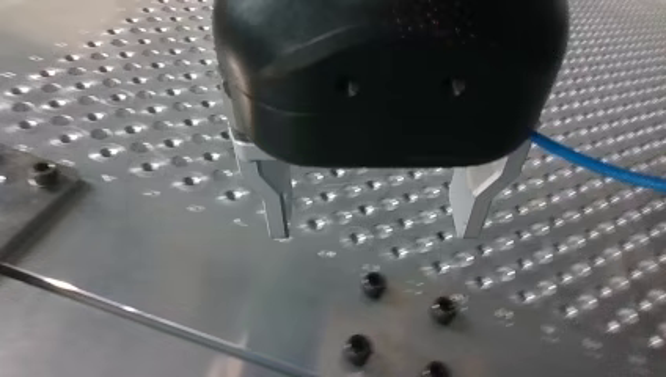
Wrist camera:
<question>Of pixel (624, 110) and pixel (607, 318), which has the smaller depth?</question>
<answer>pixel (607, 318)</answer>
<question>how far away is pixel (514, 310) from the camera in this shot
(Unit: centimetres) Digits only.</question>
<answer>20.7</answer>
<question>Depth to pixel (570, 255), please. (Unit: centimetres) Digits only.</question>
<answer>24.2</answer>
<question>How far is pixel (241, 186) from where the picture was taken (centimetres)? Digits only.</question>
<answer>22.2</answer>
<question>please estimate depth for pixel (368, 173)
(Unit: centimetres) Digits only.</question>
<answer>25.1</answer>
